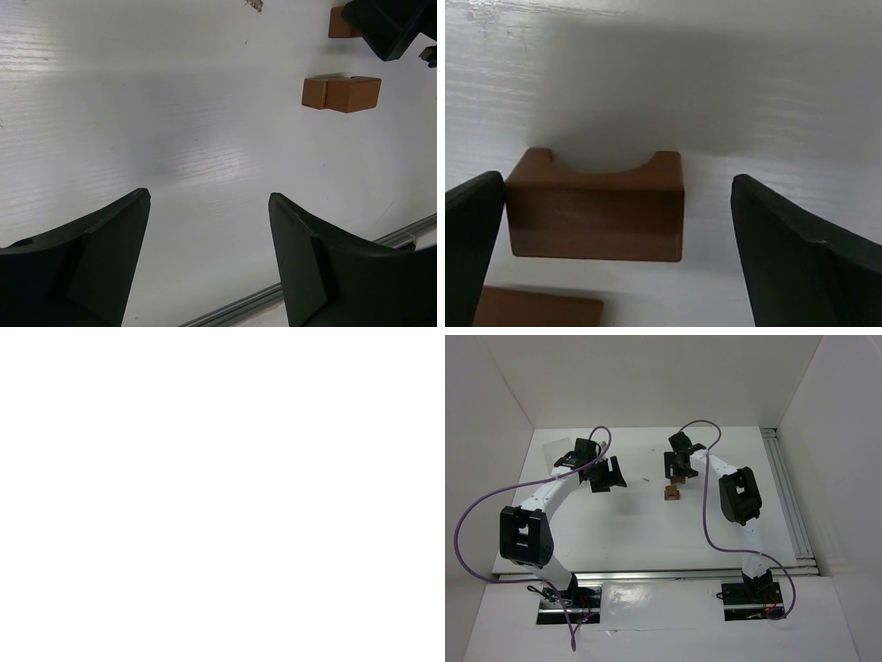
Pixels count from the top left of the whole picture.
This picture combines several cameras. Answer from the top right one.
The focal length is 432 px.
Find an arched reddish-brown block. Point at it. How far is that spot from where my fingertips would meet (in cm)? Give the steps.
Where the fingertips would meet: pixel (615, 182), depth: about 14.9 cm
Arched reddish-brown block: pixel (595, 205), depth: about 13.9 cm
Forward = object depth - fingertip depth = 13.9 - 14.9 = -1.0 cm
Right of the fingertips: about -0.6 cm
Down from the fingertips: about 0.6 cm
Distance = sqrt(forward^2 + right^2 + down^2) = sqrt((-1.0)^2 + (-0.6)^2 + 0.6^2) = 1.3 cm
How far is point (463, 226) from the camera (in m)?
0.12
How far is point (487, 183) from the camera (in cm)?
13.5
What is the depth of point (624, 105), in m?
0.16
